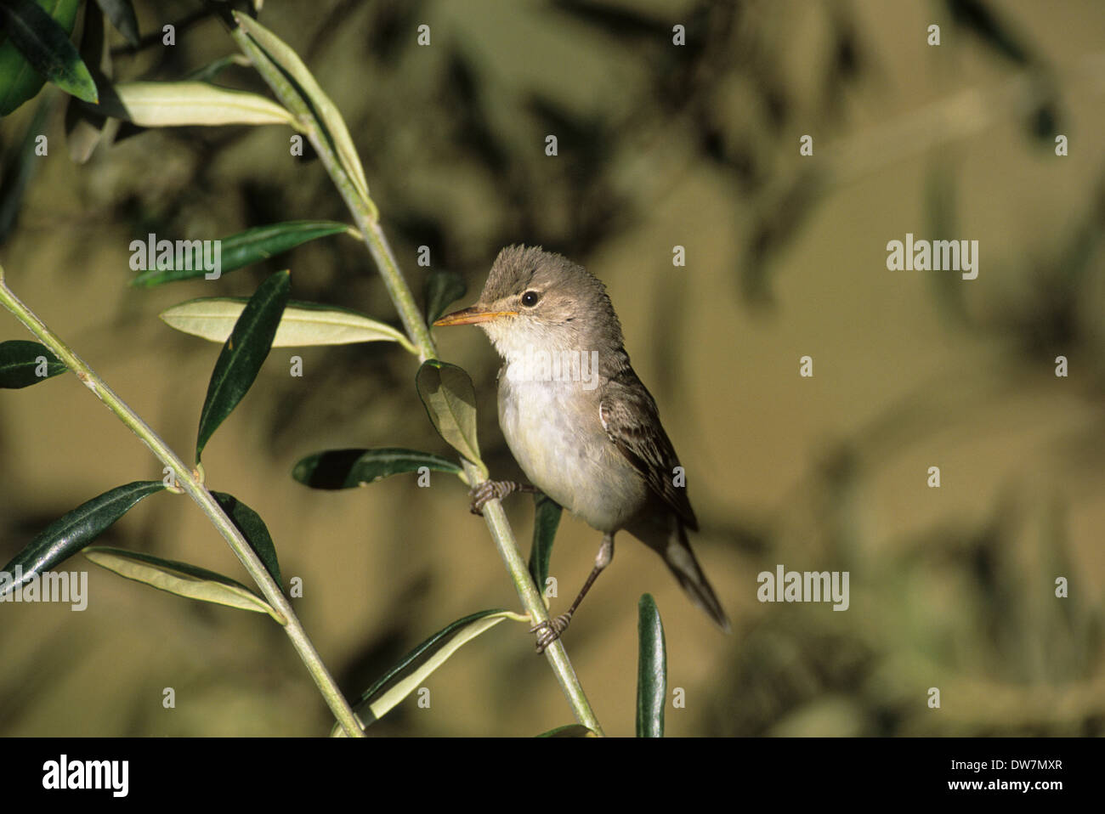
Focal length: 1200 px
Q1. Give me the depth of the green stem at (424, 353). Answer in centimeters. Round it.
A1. about 31 centimeters

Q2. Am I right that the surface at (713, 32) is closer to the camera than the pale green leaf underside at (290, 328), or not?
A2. no

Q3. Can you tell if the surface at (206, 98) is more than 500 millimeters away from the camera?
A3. no

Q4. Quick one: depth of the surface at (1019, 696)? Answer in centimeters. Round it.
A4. about 40 centimeters

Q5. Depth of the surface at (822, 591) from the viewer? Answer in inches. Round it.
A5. about 18 inches

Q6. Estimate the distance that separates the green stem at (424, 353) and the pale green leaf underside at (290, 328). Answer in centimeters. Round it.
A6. about 4 centimeters

